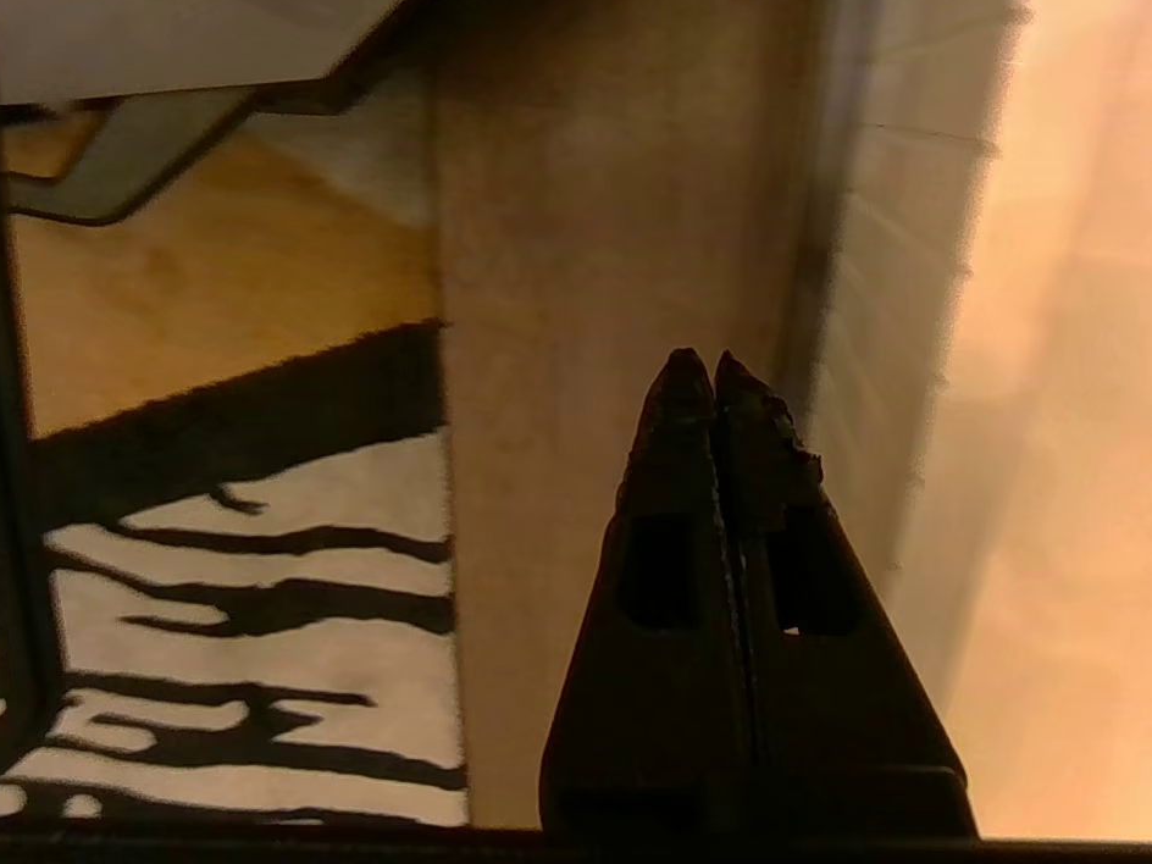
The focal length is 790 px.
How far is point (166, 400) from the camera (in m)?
0.616
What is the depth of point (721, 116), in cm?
51.8
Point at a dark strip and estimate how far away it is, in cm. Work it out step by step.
Position in the image: (304, 542)
Opposite edges: (110, 531), (450, 547)
Apparent size = sqrt((450 - 110)^2 + (547 - 531)^2) = 340 px
Physical size: about 29.0 cm
Depth = focal length * physical size / apparent size = 790 * 29.0 / 340 = 67.4 cm
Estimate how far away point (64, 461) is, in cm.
64.1
